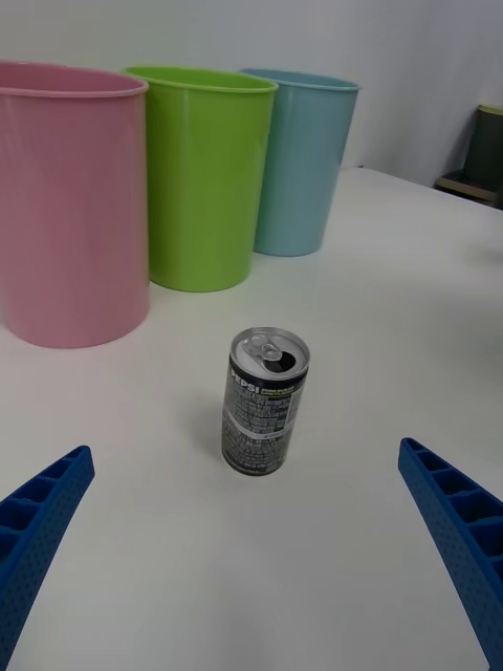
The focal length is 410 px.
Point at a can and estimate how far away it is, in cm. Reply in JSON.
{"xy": [265, 403], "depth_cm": 26.0}
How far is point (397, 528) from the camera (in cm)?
28.3
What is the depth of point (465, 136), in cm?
153.5
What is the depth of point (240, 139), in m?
0.411
